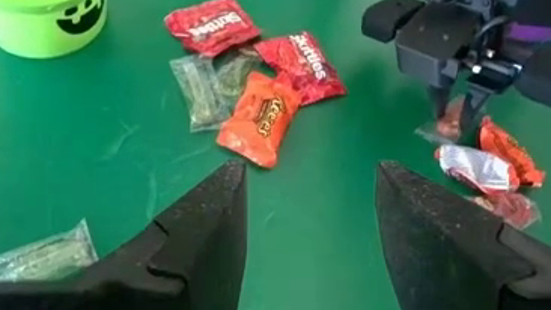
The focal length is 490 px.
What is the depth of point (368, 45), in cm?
51.2
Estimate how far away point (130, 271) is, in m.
0.060
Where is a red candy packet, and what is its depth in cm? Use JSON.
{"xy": [213, 26], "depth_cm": 48.5}
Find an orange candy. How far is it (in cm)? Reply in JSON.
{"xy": [253, 130], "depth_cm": 41.6}
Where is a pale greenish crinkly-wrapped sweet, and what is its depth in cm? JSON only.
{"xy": [51, 258], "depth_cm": 34.5}
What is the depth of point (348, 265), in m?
0.379
